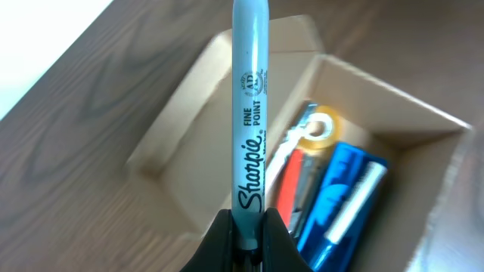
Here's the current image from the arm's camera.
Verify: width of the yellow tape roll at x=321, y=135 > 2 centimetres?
yes
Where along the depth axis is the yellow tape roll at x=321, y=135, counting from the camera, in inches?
Depth: 11.5 inches.
